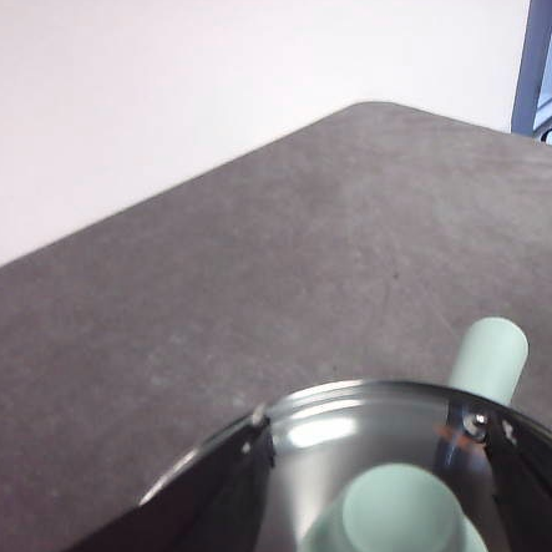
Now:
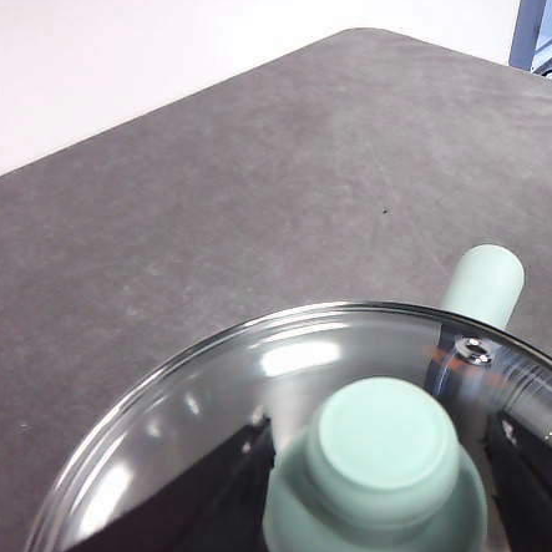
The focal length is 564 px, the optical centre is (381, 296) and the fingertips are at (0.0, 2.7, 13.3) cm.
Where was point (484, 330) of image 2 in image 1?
[489, 406]
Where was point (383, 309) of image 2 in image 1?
[394, 388]
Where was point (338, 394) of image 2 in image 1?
[357, 480]
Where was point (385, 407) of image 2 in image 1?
[400, 493]
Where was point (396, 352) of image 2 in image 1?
[410, 428]
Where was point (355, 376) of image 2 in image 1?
[372, 458]
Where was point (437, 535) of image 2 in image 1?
out of view
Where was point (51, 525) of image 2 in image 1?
out of view
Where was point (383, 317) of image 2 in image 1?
[394, 395]
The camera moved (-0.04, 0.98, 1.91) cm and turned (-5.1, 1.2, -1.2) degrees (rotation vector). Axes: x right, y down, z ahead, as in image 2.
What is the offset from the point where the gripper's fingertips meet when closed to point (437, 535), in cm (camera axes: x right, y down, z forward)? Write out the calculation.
Match in image 1: out of view, so can't triangulate
Estimated depth ~ 11.5 cm
Right of the camera = (x - centre x) * depth / focal length = (437 - 381) * 11.5 / 564 = 1.1 cm
Down from the camera = (y - centre y) * depth / focal length = (535 - 296) * 11.5 / 564 = 4.9 cm
Offset = (right, down, depth) - fingertips = (1.1, 4.9, 11.5) - (0.0, 2.7, 13.3) = (1.1, 2.2, -1.8) cm
If I closed now, would that point be between the fingertips? maybe
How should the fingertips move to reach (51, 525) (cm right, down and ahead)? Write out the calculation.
Match in image 1: out of view, so can't triangulate
Estimated depth ~ 13.5 cm
Right of the camera = (x - centre x) * depth / focal length = (51 - 381) * 13.5 / 564 = -7.9 cm
Down from the camera = (y - centre y) * depth / focal length = (525 - 296) * 13.5 / 564 = 5.5 cm
Offset = (right, down, depth) - fingertips = (-7.9, 5.5, 13.5) - (0.0, 2.7, 13.3) = (-7.9, 2.8, 0.2) cm
If I closed now, would that point be between the fingertips? no
